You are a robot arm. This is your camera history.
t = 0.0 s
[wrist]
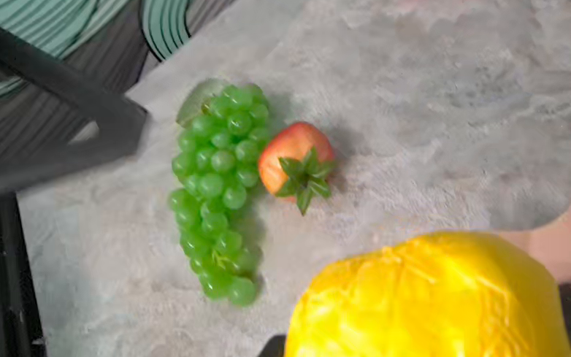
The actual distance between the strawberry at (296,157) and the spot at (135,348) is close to 7 inches.
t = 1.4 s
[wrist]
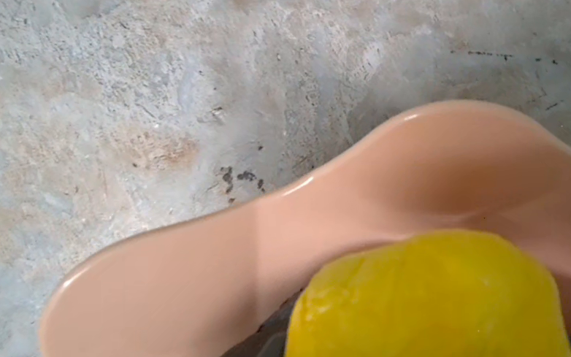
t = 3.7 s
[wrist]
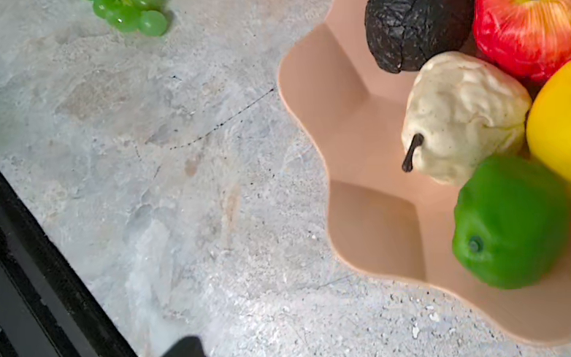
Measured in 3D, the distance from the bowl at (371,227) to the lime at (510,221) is 3 inches.
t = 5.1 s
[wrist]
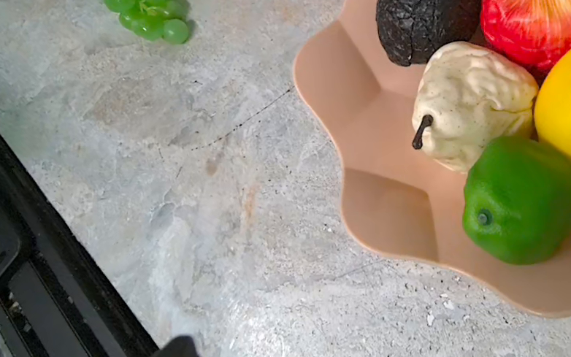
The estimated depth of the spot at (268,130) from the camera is 14 inches.
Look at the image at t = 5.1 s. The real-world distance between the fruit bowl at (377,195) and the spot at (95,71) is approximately 12 inches.
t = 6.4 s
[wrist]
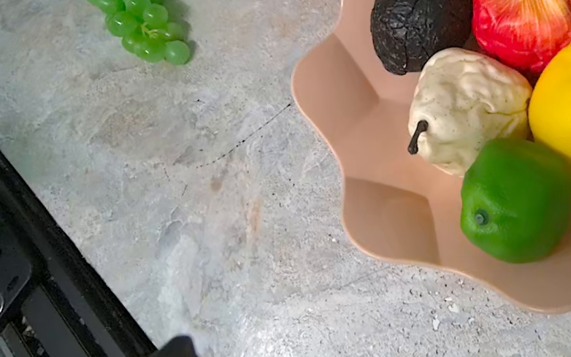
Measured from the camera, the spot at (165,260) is 16 inches away.
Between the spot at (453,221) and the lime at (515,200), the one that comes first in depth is the lime at (515,200).
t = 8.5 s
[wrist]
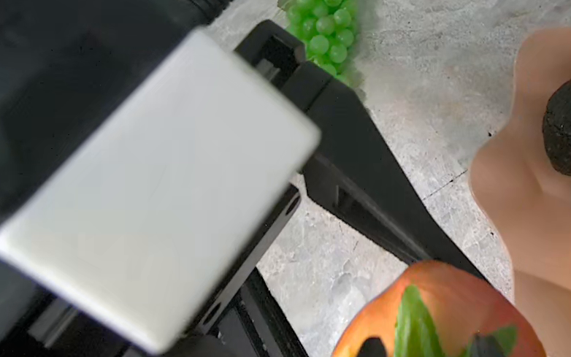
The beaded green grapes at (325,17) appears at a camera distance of 19 inches.
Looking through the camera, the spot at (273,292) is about 18 inches away.
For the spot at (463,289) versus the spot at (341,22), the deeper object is the spot at (341,22).
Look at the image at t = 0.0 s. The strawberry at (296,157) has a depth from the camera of 15 inches.
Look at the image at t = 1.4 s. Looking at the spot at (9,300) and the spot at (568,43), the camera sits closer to the spot at (568,43).
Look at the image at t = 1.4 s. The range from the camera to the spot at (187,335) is 6 inches.
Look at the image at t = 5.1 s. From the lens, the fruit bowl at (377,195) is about 10 inches away.
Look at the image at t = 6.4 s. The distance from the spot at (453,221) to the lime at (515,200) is 3 inches.
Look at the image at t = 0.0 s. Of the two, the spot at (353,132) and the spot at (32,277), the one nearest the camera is the spot at (353,132).
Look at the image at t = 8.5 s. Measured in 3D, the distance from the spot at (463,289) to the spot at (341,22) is 16 inches.
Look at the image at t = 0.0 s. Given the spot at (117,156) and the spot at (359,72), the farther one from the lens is the spot at (359,72).
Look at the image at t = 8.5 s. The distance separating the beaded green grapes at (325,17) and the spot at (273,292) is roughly 10 inches.
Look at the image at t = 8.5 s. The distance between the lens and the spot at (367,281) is 16 inches.
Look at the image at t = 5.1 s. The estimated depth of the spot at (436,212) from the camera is 10 inches.
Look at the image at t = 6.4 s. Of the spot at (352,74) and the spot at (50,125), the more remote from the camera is the spot at (50,125).
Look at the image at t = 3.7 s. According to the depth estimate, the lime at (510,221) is 7 inches from the camera.
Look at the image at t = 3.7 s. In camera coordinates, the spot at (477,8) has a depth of 9 inches.
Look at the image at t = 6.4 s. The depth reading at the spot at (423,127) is 9 inches.
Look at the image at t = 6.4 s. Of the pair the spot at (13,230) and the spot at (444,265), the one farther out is the spot at (13,230).
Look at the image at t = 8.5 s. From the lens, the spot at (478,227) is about 14 inches away.
